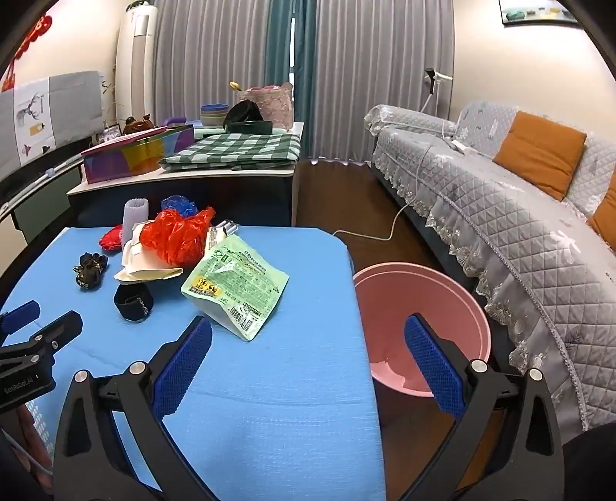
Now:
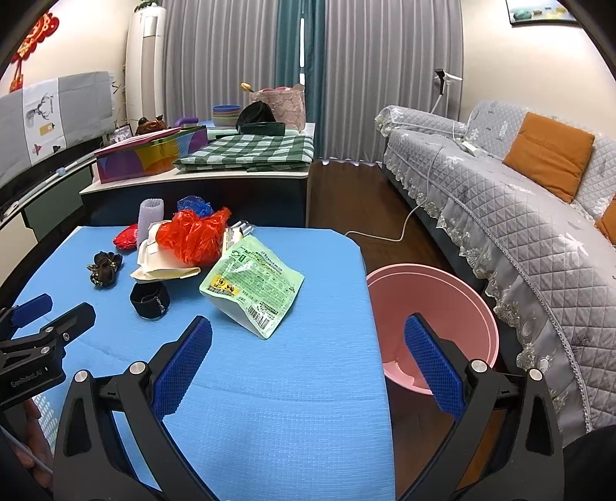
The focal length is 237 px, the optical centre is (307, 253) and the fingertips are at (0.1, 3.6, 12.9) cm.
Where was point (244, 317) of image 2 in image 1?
[227, 318]
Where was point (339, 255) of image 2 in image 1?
[326, 254]
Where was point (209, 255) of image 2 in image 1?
[192, 256]
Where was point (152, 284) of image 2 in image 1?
[135, 286]
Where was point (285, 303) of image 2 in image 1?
[269, 304]
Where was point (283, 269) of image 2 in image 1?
[267, 269]
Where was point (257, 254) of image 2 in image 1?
[240, 253]
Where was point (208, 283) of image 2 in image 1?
[190, 284]
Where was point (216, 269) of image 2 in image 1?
[198, 270]
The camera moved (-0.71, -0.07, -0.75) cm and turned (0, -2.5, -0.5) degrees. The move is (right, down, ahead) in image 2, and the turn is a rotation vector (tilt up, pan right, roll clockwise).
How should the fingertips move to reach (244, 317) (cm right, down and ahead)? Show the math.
Match in image 1: (227, 318)
Lens distortion: small
Without the rotation = (227, 318) rotated by (0, 2.5, 0.5) degrees = (238, 316)
Parallax in x = 238 - 244 = -6 px, too small to triangulate
Depth by eye ~ 23.6 cm
Right of the camera ~ -6.6 cm
Down from the camera ~ 6.7 cm
Offset = (right, down, depth) - fingertips = (-6.6, 6.7, 23.6) - (0.1, 3.6, 12.9) = (-6.7, 3.1, 10.7) cm
Between the fingers? no
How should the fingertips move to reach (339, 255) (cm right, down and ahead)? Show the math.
Match in image 1: (326, 254)
Lens distortion: small
Without the rotation = (326, 254) rotated by (0, 2.5, 0.5) degrees = (336, 254)
Parallax in x = 336 - 339 = -3 px, too small to triangulate
Depth by eye ~ 36.5 cm
Right of the camera = (x - centre x) * depth / focal length = (339 - 307) * 36.5 / 237 = 4.9 cm
Down from the camera = (y - centre y) * depth / focal length = (255 - 253) * 36.5 / 237 = 0.3 cm
Offset = (right, down, depth) - fingertips = (4.9, 0.3, 36.5) - (0.1, 3.6, 12.9) = (4.8, -3.3, 23.6) cm
Between the fingers? no
